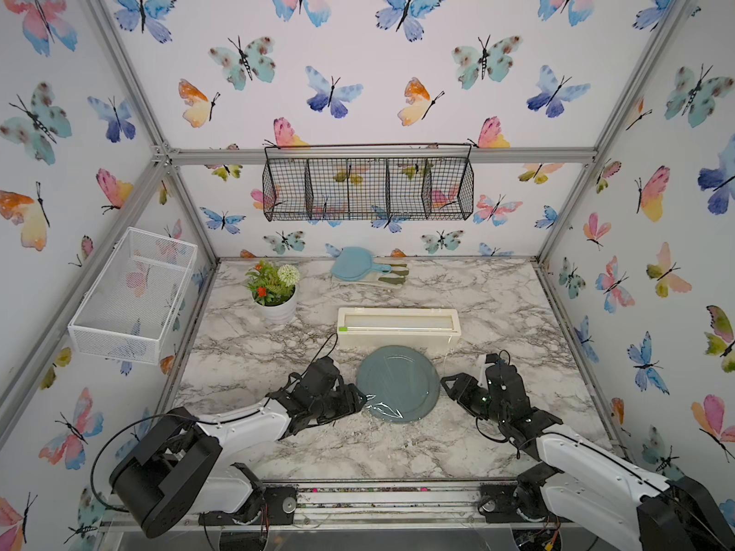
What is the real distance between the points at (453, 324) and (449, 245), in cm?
37.8
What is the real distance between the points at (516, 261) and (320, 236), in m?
0.698
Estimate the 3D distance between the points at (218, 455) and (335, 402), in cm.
34.4
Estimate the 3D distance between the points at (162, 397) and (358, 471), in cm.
58.1
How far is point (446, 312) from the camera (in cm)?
99.6
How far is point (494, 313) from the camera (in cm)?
108.5
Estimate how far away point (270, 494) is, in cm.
76.3
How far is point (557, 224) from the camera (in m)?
1.144
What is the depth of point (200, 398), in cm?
91.3
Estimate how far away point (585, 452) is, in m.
0.538
